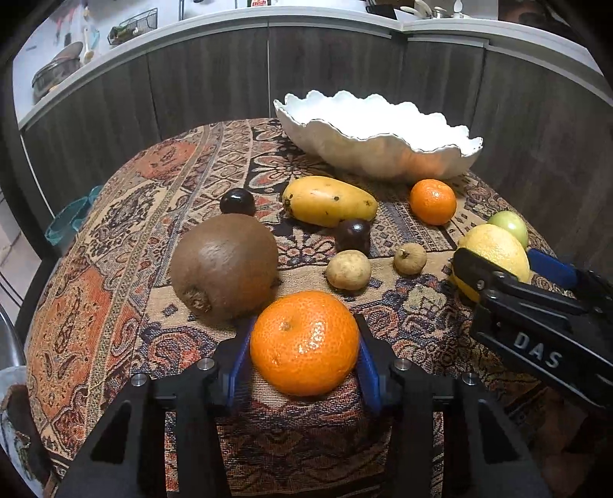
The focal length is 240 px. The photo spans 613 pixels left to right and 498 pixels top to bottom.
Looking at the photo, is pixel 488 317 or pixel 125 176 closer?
pixel 488 317

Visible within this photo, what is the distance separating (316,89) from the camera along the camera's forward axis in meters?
0.61

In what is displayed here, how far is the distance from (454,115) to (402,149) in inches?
17.72

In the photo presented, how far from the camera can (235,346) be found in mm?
89

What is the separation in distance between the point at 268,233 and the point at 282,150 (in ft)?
0.70

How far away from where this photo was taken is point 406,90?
56.6 cm

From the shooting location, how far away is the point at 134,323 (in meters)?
0.12

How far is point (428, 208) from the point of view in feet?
0.58

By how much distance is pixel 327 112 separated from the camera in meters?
0.34

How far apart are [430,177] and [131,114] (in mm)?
906

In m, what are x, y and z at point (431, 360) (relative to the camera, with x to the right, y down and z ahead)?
(0.072, 0.056, 0.110)

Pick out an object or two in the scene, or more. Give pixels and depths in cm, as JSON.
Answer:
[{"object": "patterned tablecloth", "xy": [114, 306], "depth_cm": 12.4}, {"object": "kiwi", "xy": [224, 266], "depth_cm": 9.8}, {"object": "mandarin", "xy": [304, 343], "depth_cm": 8.2}]

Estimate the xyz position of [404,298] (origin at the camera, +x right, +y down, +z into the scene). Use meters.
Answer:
(0.064, 0.025, 0.139)

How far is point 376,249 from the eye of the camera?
16.9 cm

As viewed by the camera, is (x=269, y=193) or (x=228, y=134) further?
(x=228, y=134)

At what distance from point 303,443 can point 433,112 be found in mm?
723

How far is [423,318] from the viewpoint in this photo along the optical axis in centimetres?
12.9

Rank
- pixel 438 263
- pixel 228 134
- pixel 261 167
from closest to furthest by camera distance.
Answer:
pixel 438 263 < pixel 261 167 < pixel 228 134
